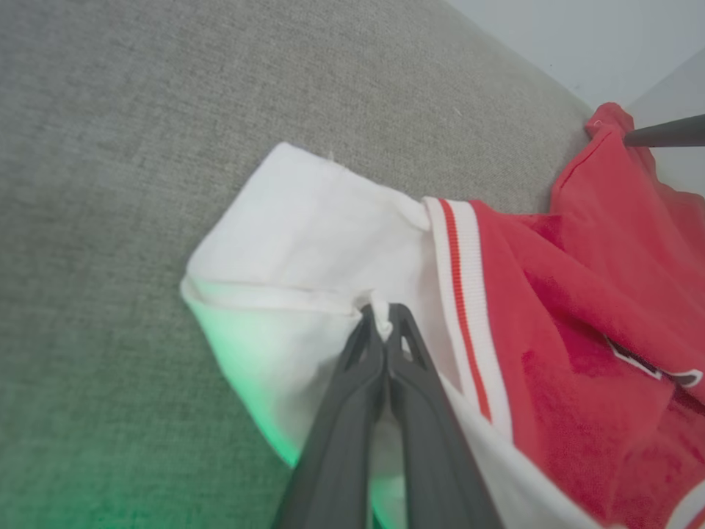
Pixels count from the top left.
Checking: how far is the point at column 112, row 175 from my camera right now? Give it in m. Just the number. 0.096
Which has the larger depth value, the point at column 236, row 145 or the point at column 486, row 90? point at column 486, row 90
dist the point at column 236, row 145 to the point at column 112, row 175? Give it in m. Just the number. 0.033
Tell me the distance from the viewpoint to the point at column 111, row 160. Give it in m. Just the number. 0.098
